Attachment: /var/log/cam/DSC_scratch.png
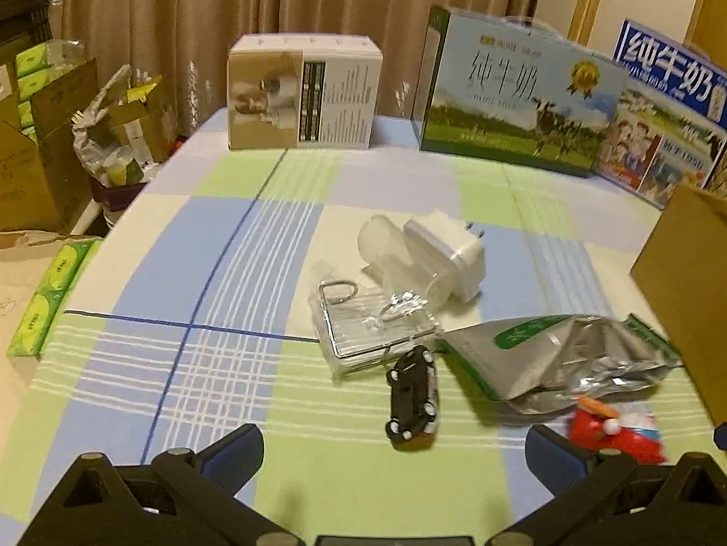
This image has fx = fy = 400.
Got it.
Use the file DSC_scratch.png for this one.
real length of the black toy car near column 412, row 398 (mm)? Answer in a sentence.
Along its longest axis, the black toy car near column 412, row 398 measures 63 mm.
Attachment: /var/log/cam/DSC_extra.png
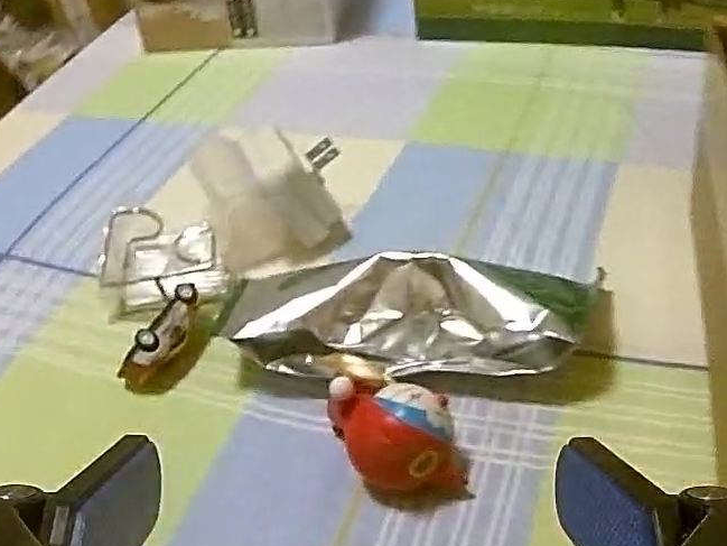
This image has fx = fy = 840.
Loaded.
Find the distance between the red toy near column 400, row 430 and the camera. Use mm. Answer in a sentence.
The red toy near column 400, row 430 sits 328 mm from the camera.
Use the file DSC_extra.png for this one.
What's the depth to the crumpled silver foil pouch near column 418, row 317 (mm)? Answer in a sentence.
In camera coordinates, the crumpled silver foil pouch near column 418, row 317 has a depth of 398 mm.
